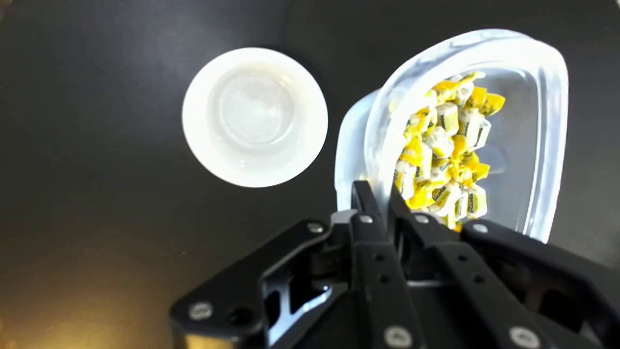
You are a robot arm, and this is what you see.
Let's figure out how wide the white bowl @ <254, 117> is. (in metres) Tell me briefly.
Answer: The true width of the white bowl @ <254, 117> is 0.163 metres.
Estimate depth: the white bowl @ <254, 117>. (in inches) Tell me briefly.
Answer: The camera sees the white bowl @ <254, 117> at a depth of 18.6 inches.
